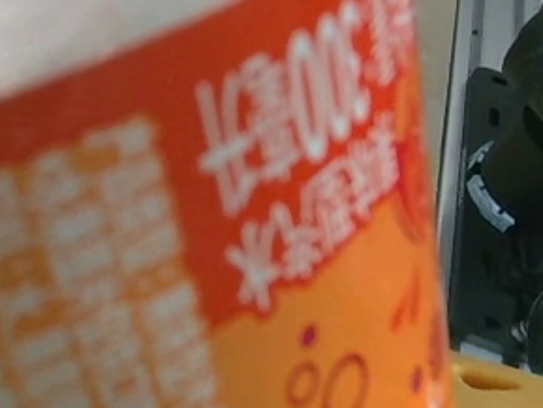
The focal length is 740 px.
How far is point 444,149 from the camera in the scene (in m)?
0.471

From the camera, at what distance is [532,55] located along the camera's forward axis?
0.357 meters

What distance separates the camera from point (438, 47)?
523mm

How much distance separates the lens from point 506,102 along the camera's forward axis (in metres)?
0.494

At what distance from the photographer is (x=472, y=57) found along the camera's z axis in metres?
0.526

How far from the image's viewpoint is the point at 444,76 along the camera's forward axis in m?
0.508

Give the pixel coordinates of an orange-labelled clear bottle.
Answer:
[128, 290]

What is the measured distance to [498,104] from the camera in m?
0.494
